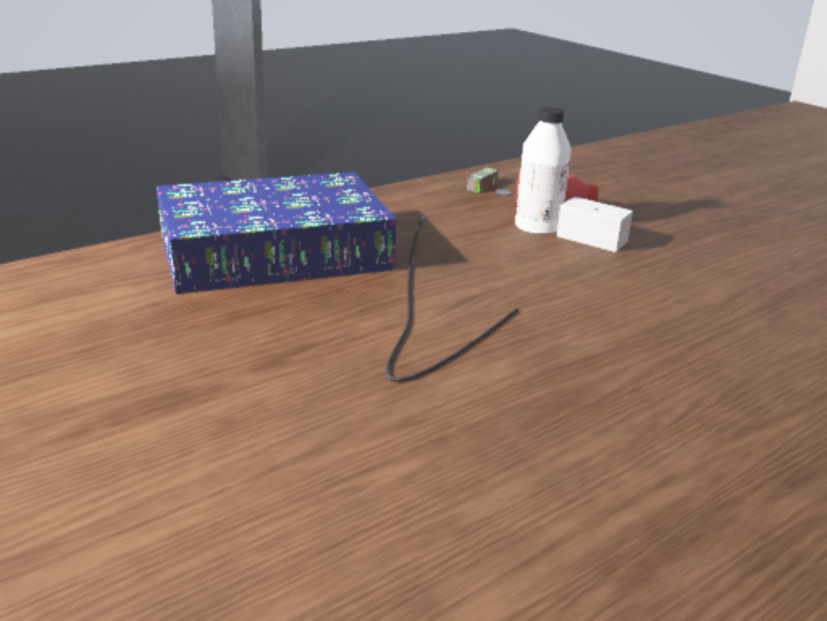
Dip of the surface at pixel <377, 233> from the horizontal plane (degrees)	90
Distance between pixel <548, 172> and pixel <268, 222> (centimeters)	36
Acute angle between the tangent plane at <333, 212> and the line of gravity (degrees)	90
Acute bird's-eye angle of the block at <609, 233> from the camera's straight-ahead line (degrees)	58
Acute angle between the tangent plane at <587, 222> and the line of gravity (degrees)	1
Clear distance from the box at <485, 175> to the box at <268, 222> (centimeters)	20
